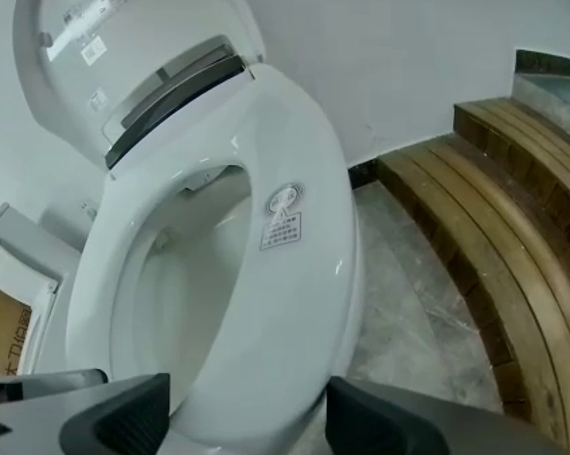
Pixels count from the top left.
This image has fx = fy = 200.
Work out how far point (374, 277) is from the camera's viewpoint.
50.6 centimeters
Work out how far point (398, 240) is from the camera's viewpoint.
55.3 centimeters
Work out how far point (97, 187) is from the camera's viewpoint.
50.2 centimeters
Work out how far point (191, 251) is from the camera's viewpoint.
37.9 centimeters
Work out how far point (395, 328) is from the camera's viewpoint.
40.3 centimeters
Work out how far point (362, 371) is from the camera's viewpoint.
36.1 centimeters
